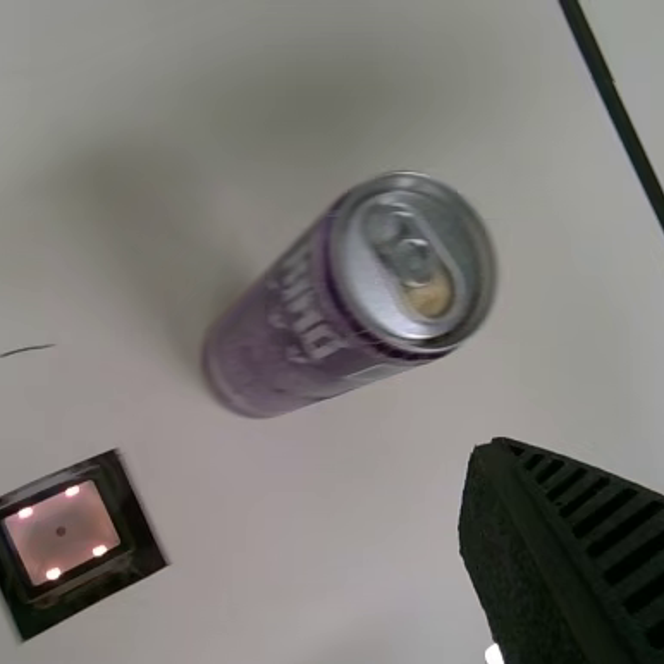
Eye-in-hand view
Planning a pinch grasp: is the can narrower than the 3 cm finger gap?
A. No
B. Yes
A.

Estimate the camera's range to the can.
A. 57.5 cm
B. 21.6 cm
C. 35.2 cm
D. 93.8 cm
B.

